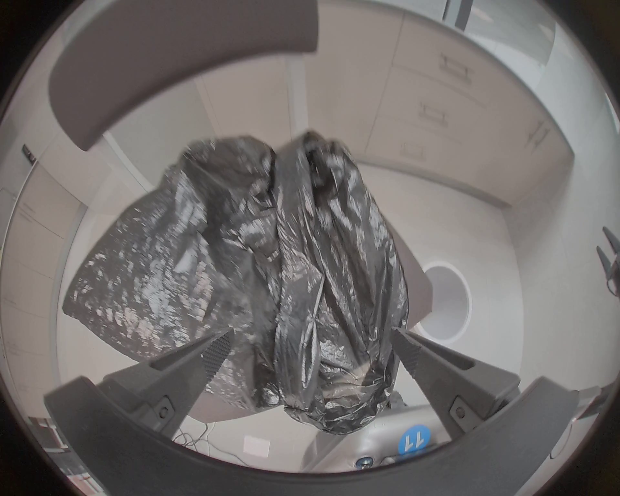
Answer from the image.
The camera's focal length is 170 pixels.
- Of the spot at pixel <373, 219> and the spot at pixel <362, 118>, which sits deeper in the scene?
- The spot at pixel <362, 118>.
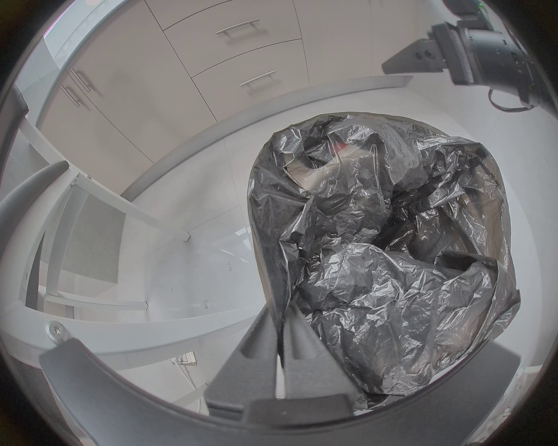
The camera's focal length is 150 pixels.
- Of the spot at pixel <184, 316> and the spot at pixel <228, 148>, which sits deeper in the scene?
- The spot at pixel <228, 148>.
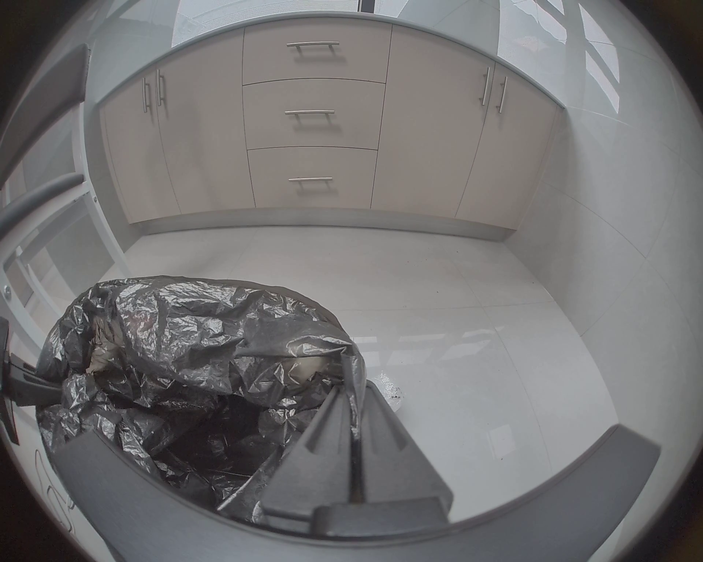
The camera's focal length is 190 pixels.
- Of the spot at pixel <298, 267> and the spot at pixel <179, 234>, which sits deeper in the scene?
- The spot at pixel <179, 234>.
